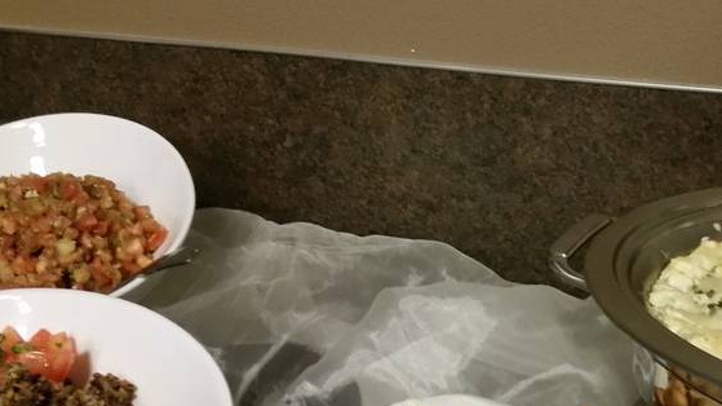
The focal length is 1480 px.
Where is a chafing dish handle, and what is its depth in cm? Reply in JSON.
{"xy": [571, 248], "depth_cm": 82.1}
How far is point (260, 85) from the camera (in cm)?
114.6
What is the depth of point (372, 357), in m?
0.98
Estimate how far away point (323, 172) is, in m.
1.17
